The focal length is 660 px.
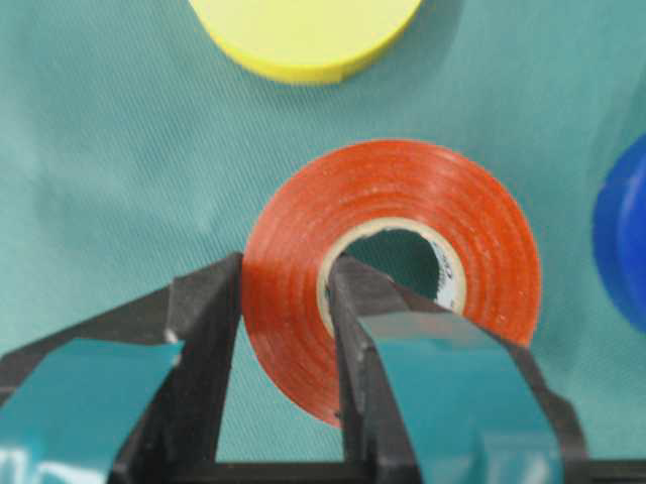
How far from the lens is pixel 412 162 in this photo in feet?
0.439

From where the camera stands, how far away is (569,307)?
205 millimetres

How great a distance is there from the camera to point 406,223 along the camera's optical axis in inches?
5.33

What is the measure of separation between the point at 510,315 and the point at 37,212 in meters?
0.145

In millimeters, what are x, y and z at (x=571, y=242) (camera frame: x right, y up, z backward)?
(79, 3, -204)

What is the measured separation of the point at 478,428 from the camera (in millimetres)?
67

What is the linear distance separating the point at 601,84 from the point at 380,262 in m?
0.088

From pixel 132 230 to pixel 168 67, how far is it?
2.03 inches

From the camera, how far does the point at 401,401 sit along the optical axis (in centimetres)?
7.3

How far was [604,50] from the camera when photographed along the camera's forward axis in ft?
0.663

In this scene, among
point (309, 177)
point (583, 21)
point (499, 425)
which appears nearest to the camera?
point (499, 425)

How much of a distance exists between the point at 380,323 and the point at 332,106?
4.94 inches

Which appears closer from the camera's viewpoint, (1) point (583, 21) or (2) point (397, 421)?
(2) point (397, 421)

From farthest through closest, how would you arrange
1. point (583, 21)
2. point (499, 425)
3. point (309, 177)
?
1. point (583, 21)
2. point (309, 177)
3. point (499, 425)

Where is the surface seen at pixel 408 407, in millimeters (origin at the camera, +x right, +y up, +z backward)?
(10, -17, -72)

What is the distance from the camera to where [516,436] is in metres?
0.064

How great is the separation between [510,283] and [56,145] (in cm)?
14.3

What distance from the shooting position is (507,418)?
66mm

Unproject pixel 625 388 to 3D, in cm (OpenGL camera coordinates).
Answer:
(9.6, -4.3, -20.6)

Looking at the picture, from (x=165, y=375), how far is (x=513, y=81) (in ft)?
0.543

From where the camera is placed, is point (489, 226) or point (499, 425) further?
point (489, 226)

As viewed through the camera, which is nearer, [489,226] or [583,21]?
[489,226]

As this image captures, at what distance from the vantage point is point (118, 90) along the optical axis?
7.94 inches
